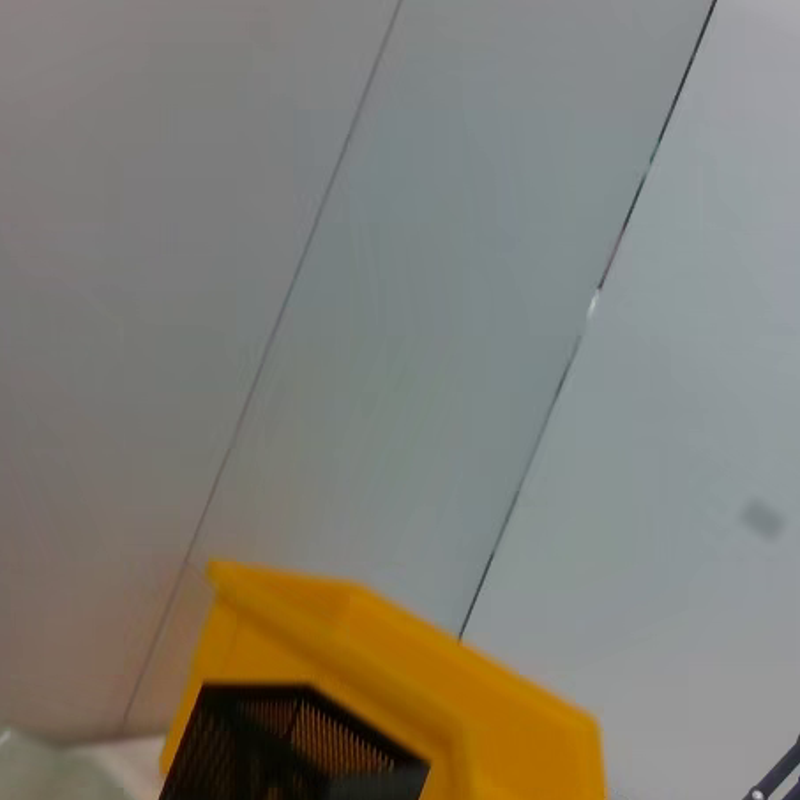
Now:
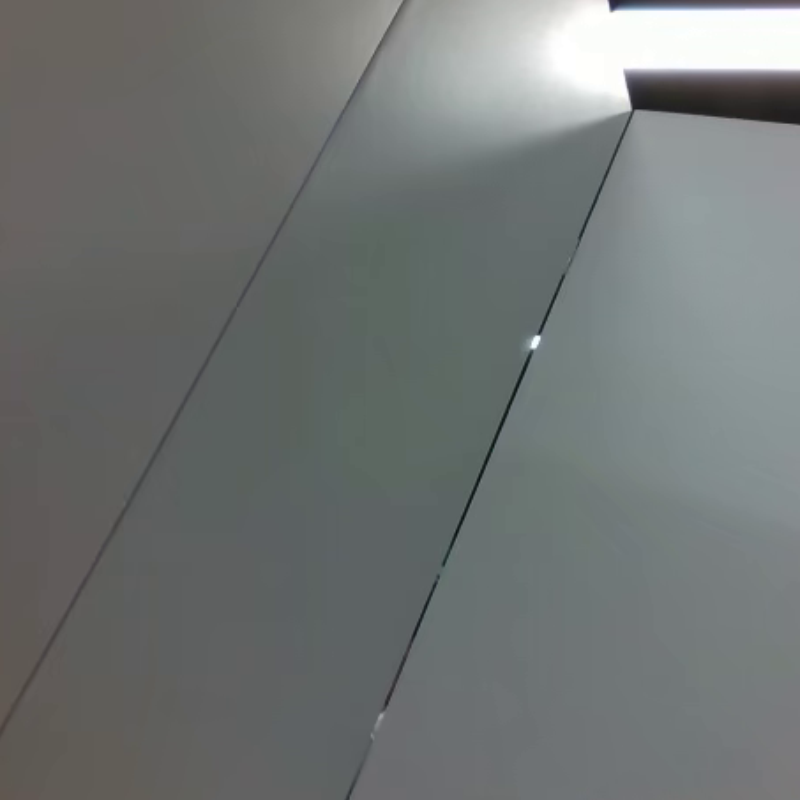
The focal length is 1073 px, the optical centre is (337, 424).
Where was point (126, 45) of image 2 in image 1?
out of view
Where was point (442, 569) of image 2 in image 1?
[655, 153]
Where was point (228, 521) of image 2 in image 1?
[448, 130]
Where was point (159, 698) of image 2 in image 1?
[398, 303]
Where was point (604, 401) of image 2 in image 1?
out of view
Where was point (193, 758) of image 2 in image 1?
[429, 353]
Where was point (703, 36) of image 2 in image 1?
out of view
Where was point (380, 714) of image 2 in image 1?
[593, 301]
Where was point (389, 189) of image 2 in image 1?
out of view
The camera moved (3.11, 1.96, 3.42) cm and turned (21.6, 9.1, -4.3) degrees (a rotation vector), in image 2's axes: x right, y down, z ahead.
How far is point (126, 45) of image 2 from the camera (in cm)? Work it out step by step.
In image 1: out of view, so can't triangulate
Depth by eye ≈ 54.2 cm
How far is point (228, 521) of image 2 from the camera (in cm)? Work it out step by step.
In image 1: (448, 130)
Lens distortion: small
With the camera's turn undone = (448, 130) rotated by (-21.6, -9.1, 4.3) degrees = (280, 545)
Parallax in x = 280 − 228 = 52 px
Pixels from centre = 280 − 337 = -57 px
Depth = (focal length × move right − pixels from centre × move ahead) / parallax = (1073 × 3.11 − (-57) × 3.42) / 52 = (3337.03 − (-194.94)) / 52 = 3531.97 / 52 = 67.9 cm
